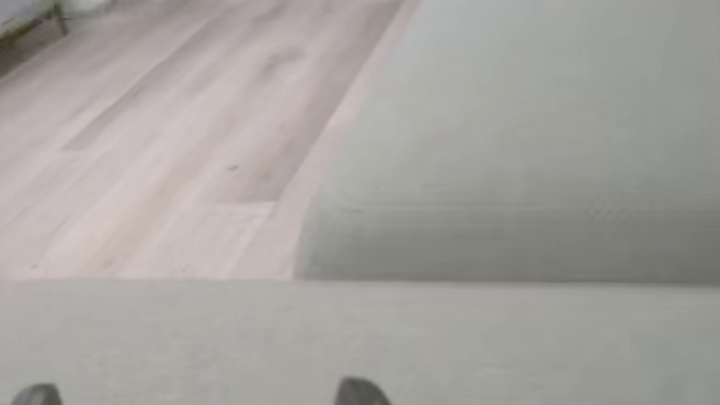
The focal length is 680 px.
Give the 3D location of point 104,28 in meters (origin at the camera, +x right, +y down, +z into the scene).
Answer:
(-1.053, -0.735, 2.874)

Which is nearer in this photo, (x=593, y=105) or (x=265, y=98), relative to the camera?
(x=593, y=105)

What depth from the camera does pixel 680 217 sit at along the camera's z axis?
1.536ft

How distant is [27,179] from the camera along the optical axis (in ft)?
5.28

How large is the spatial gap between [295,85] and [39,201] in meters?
0.70

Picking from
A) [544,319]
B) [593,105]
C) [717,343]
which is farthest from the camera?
[593,105]

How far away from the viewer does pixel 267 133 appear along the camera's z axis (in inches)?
61.77

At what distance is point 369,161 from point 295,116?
1.08 meters

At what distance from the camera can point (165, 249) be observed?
1.19 meters

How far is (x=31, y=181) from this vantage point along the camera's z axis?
5.197ft

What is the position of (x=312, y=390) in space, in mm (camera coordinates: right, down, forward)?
(-19, 80, 291)

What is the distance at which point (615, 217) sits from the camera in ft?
1.57

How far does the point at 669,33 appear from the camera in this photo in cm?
61.9

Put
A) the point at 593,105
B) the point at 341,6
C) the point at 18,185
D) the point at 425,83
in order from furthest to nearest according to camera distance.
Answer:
the point at 341,6 → the point at 18,185 → the point at 425,83 → the point at 593,105

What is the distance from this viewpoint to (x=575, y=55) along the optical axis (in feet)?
2.02

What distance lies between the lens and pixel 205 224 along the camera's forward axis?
4.102 ft

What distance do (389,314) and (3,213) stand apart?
1374 millimetres

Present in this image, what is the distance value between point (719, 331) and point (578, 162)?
21.1 cm

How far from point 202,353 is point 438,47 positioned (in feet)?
1.58

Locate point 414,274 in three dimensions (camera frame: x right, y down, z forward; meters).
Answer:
(0.038, 0.052, 0.510)

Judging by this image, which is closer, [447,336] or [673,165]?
[447,336]

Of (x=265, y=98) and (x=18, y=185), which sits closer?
(x=18, y=185)

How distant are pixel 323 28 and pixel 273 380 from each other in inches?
78.20
